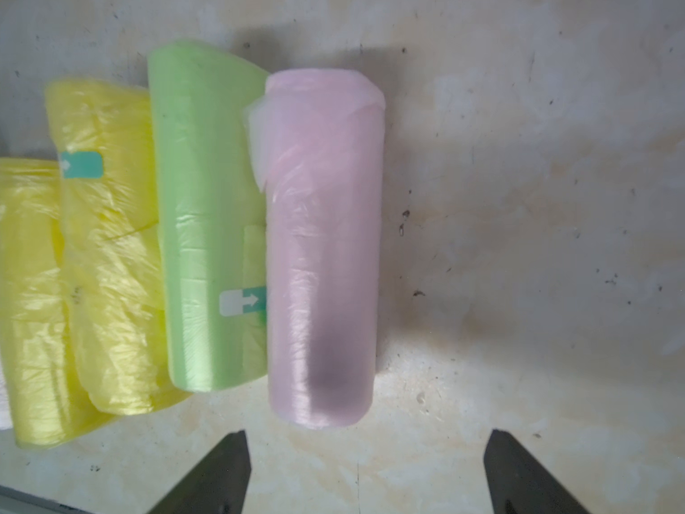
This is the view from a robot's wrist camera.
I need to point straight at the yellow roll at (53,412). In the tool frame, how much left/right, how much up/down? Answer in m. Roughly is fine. Left by 0.16 m, down by 0.04 m.
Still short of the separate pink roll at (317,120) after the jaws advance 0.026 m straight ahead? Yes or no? Yes.
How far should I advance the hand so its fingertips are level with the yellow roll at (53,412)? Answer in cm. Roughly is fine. 4 cm.
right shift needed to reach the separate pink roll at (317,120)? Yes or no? No.
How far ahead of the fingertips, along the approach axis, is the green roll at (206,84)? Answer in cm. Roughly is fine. 6 cm.
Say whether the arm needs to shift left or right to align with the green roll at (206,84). Left.
